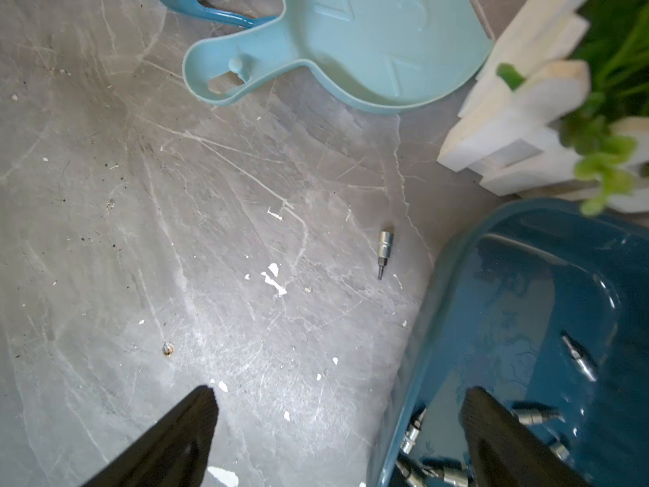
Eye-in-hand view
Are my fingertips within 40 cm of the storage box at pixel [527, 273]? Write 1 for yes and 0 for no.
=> 1
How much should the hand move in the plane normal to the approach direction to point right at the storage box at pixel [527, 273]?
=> right by 14.3 cm / down by 2.3 cm
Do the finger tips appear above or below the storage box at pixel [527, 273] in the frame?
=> below
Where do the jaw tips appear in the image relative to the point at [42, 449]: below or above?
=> above
